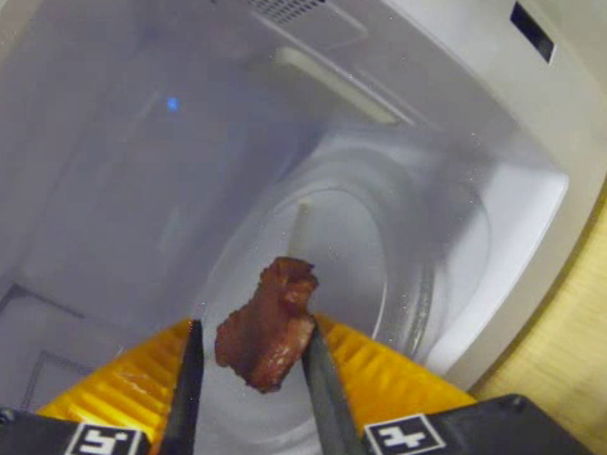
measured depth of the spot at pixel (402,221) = 205 mm.
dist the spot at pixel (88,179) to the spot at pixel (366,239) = 237 mm.
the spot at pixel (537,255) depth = 137 mm.
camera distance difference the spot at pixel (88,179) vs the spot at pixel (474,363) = 161 mm.
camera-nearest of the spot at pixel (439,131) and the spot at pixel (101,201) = The spot at pixel (439,131).
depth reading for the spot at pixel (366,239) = 222 mm.
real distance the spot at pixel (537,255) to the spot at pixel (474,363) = 52 mm.
